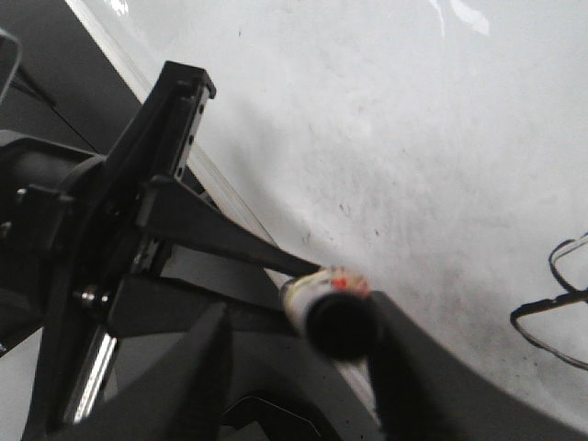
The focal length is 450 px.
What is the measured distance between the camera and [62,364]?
0.529 ft

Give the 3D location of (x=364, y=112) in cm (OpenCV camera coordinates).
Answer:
(3.4, -5.0, 22.7)

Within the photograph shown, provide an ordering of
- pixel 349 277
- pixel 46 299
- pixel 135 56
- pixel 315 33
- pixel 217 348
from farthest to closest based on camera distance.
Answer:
pixel 135 56, pixel 315 33, pixel 46 299, pixel 349 277, pixel 217 348

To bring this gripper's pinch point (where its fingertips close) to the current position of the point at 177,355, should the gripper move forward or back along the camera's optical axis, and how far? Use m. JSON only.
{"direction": "back", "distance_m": 0.031}

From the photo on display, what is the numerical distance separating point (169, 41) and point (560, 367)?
0.340 metres

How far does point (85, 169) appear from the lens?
0.164 metres

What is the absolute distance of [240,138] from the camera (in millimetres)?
308

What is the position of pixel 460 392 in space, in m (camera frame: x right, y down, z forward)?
(0.025, 0.028, 0.071)

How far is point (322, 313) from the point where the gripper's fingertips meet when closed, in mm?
19

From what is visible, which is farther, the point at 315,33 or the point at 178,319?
the point at 315,33

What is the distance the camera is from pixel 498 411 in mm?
65

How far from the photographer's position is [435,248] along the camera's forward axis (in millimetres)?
208

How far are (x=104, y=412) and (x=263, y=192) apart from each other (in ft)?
0.755

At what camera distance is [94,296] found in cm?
16.5

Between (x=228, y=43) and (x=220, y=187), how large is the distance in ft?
0.325

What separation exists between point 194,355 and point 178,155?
11.6 centimetres

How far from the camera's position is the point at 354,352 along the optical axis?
0.323 ft

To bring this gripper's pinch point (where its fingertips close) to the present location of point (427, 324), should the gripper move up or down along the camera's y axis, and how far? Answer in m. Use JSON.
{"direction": "down", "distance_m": 0.023}

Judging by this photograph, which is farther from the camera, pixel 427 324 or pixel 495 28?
pixel 427 324

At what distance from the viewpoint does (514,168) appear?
17.8cm

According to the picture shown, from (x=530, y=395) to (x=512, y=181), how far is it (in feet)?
0.290

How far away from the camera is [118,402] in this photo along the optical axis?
0.071 meters

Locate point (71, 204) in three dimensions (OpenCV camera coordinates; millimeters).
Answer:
(-78, -2, 155)

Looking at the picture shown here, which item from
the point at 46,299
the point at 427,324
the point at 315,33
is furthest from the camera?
the point at 315,33

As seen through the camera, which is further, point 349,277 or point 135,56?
point 135,56

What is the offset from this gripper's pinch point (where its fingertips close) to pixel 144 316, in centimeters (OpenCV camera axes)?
(-5.8, 0.7, 5.1)

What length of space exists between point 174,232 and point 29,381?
383 millimetres
